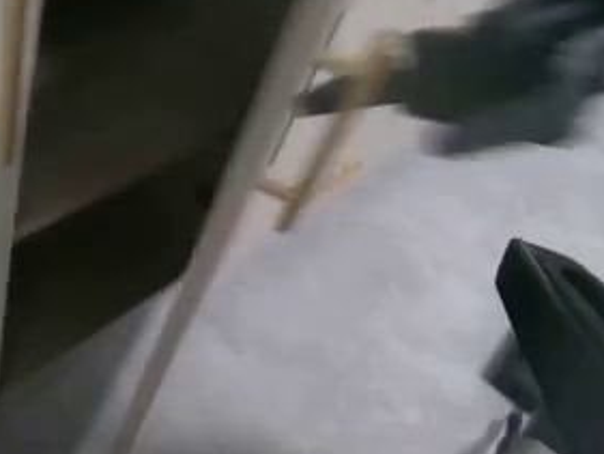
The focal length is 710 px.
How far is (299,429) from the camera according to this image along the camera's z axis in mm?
970

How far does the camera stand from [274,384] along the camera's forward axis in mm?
990

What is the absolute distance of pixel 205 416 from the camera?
905mm

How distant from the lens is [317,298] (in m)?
1.13

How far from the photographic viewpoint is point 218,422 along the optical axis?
909 millimetres

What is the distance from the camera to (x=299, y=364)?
3.387ft

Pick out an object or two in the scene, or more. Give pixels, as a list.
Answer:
- open door [239, 205]
